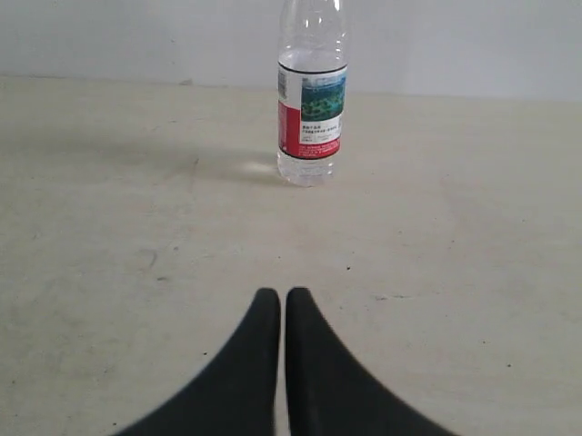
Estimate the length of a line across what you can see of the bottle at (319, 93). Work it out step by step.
Physical span ≈ 6.1 cm
Edges: (279, 92), (344, 94)
Span in pixels = sqrt((344 - 279)^2 + (94 - 92)^2) = 65 px
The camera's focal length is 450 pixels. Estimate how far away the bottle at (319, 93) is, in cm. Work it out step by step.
Distance = focal length * physical span / span in pixels = 450 * 6.1 / 65 = 42.2 cm
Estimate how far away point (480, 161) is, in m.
0.513
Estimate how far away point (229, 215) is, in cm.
42.9
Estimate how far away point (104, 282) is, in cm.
35.9
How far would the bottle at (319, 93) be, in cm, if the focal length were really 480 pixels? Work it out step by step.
Distance = focal length * physical span / span in pixels = 480 * 6.1 / 65 = 45.0 cm
